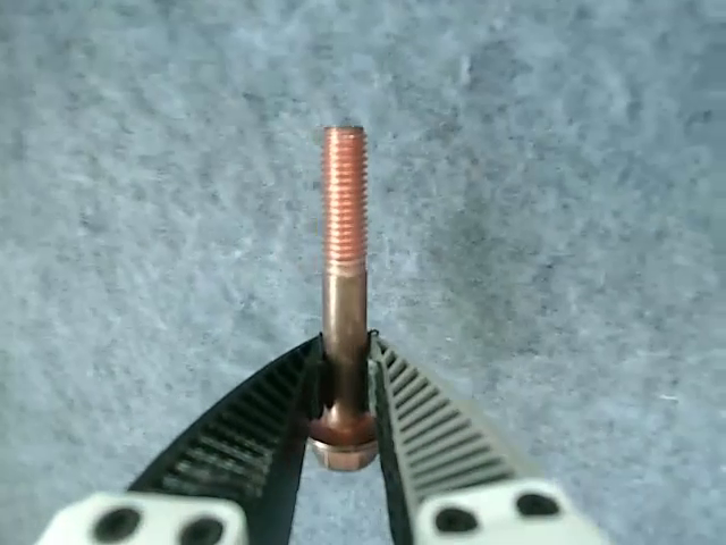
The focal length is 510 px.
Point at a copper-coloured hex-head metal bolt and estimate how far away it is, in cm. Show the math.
Location: (344, 443)
Edge pixels: (331, 127), (344, 470)
Size in pixels = sqrt((344 - 331)^2 + (470 - 127)^2) = 343 px
True size ≈ 7.8 cm
Depth = focal length * true size / size in pixels = 510 * 7.8 / 343 = 11.6 cm
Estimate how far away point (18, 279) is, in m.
0.181
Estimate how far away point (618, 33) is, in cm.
11.0
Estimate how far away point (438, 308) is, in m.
0.143
